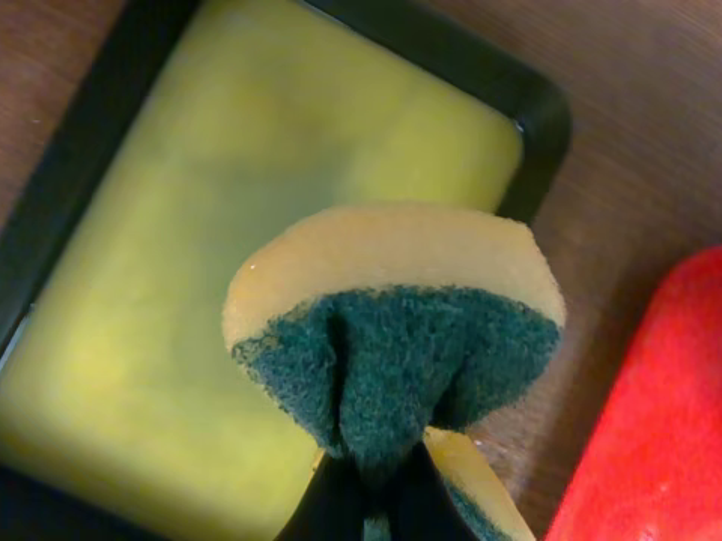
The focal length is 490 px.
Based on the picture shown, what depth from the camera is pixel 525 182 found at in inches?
8.80

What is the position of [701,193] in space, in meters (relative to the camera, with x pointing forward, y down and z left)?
(0.249, -0.041, -0.181)

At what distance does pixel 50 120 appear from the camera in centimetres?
23.6

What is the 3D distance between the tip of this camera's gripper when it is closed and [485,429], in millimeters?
167

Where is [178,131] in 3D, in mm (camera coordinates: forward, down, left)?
(234, -66, 86)

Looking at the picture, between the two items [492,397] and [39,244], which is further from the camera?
[39,244]

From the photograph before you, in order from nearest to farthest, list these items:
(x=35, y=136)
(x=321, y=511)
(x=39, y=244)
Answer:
1. (x=321, y=511)
2. (x=39, y=244)
3. (x=35, y=136)

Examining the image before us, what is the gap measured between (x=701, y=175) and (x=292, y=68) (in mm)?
219

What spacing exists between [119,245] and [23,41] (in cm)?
10.8

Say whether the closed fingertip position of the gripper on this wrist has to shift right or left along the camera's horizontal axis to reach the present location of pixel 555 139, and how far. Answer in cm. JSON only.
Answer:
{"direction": "right", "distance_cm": 8.2}

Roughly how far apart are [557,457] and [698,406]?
3.15 inches

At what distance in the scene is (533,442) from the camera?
24.5 centimetres

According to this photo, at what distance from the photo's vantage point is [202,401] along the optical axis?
235 millimetres

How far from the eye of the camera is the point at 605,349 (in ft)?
0.810

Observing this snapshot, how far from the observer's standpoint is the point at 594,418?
24.6 cm

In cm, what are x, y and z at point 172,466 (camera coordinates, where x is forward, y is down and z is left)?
(23.4, 9.3, 8.9)

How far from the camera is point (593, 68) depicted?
9.74 inches

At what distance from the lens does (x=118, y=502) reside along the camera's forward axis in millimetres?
232

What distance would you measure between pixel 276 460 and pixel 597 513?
16.6 centimetres

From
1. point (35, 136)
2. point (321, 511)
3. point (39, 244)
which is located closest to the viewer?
point (321, 511)

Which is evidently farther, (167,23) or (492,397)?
(167,23)

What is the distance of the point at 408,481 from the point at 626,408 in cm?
22.3

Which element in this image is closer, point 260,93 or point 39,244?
point 39,244

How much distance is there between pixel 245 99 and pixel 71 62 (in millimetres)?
85

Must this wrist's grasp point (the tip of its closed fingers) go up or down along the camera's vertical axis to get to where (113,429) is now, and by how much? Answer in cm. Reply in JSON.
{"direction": "down", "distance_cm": 4.0}

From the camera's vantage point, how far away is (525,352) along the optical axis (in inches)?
2.79

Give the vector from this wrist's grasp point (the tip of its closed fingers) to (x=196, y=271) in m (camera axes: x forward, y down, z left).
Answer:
(0.139, -0.034, 0.081)
